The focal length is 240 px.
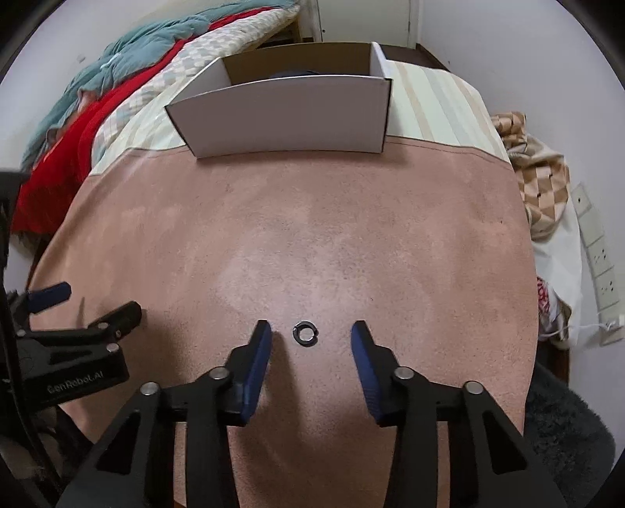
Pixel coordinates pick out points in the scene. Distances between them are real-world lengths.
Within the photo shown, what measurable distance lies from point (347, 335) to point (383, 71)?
6.94 inches

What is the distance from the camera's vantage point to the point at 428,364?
115mm

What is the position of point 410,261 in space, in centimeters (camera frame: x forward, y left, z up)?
(14.1, -6.2, 0.3)

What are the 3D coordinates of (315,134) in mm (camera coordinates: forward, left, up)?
(173, -4, 105)

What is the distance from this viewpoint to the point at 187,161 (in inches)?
8.15

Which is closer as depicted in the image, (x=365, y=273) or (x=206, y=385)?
(x=206, y=385)

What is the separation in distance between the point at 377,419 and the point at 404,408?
0.011 meters

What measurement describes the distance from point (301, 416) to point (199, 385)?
0.069 m

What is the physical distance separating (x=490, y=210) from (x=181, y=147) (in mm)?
311

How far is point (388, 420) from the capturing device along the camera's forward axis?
2.48 inches

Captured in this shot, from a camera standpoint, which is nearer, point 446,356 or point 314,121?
point 446,356

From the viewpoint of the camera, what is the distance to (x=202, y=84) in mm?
177

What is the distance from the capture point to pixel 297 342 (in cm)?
12.9

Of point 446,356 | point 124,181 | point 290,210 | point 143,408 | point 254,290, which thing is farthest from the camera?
point 124,181

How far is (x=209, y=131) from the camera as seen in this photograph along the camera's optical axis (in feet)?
0.569

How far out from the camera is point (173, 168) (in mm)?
207

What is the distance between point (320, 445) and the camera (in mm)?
104

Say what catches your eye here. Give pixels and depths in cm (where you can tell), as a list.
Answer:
- small dark open ring (306, 332)
- pink suede mat (312, 242): 15.3 cm
- white cardboard box (289, 113): 15.6 cm
- wall socket strip (597, 266)
